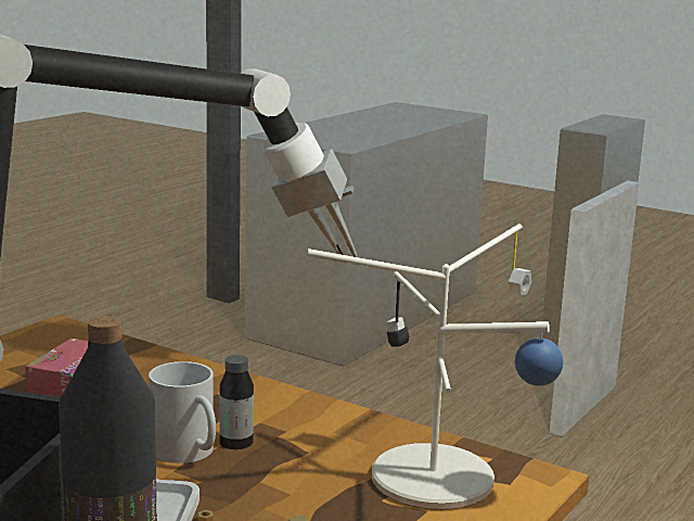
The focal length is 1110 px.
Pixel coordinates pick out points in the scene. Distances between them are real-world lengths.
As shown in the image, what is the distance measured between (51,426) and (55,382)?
362 mm

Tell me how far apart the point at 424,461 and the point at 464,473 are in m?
0.06

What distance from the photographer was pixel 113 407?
1.00 m

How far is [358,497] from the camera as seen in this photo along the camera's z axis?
1350 millimetres

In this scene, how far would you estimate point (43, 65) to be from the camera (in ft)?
4.23

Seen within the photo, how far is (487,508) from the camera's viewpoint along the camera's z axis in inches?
52.58

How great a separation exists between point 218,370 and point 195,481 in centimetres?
34.9

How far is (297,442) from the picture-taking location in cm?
148.6

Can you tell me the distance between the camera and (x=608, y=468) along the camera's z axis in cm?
280.9

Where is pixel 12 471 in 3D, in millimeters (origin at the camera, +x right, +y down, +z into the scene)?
(-367, 231, 1222)

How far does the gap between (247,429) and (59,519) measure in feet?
1.27

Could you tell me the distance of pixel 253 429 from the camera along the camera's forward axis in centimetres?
147.7

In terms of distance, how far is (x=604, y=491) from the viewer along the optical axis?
2.69 m

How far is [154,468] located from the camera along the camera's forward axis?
3.472 ft

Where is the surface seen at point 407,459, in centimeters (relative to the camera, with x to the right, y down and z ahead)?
(7.7, 25.4, 141.9)

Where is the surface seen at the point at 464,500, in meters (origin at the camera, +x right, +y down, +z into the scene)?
(0.141, 0.287, 1.330)

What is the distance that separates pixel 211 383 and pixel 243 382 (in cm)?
4.2
